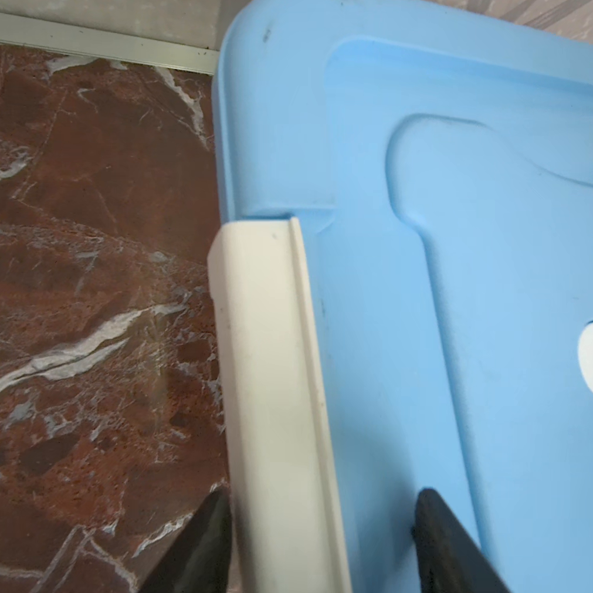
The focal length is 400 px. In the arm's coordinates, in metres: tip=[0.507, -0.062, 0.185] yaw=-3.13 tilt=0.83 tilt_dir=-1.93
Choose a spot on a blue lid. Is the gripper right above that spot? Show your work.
Blue lid: pixel (523, 184)
Going straight down, the gripper lands at: (321, 515)
Offset right in the picture ≈ 0.071 m
Offset up in the picture ≈ 0.091 m
Picture right, in the arm's axes = (cos(yaw), sin(yaw)) = (cos(-3.13), sin(-3.13)) = (-1.000, -0.012)
Picture up, in the arm's axes = (-sin(yaw), cos(yaw)) = (0.012, -1.000)
Move = offset right × picture right + offset up × picture up = 0.071 × (-1.000, -0.012) + 0.091 × (0.012, -1.000) = (-0.070, -0.092) m
New position = tip + move = (0.507, -0.062) + (-0.070, -0.092) = (0.437, -0.154) m
Distance to move = √((-0.070)² + (-0.092)²) = 0.116 m
Lined up (within 0.02 m)? 0.116 ≥ 0.02, so no
